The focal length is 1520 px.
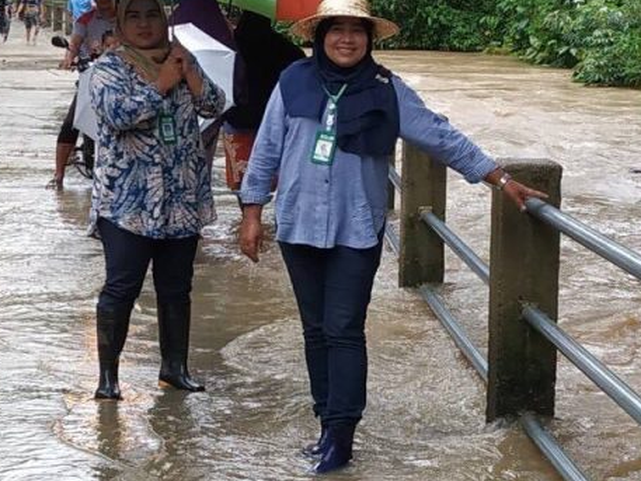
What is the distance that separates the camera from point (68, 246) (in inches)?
384

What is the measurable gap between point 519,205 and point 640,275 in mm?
1188

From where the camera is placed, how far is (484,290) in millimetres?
8674

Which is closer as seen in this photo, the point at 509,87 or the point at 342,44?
the point at 342,44

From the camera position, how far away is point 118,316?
6.24 meters

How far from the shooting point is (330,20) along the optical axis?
5.26m

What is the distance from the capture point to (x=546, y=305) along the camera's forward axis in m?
5.68

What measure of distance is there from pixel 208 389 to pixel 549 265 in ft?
5.76

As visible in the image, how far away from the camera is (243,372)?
693 cm

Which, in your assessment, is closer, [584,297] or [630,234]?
[584,297]

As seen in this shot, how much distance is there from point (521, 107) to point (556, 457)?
14751mm

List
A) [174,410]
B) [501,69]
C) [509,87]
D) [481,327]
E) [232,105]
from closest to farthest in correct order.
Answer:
1. [174,410]
2. [481,327]
3. [232,105]
4. [509,87]
5. [501,69]

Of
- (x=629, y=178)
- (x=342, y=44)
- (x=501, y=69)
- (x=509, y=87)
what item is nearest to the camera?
(x=342, y=44)

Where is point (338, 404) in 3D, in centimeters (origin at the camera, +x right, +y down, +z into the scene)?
(6, 58, 543)

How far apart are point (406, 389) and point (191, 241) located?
1171 mm

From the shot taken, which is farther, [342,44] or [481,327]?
[481,327]

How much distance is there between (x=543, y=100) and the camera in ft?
68.8

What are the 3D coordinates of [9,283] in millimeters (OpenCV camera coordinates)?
(-1766, 246, 8633)

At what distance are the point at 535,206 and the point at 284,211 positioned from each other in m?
0.89

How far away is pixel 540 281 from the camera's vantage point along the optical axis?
5.66 metres

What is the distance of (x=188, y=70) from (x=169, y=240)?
69cm

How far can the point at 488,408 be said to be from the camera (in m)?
6.00

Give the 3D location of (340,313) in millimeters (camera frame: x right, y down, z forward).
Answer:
(69, 257, 5369)
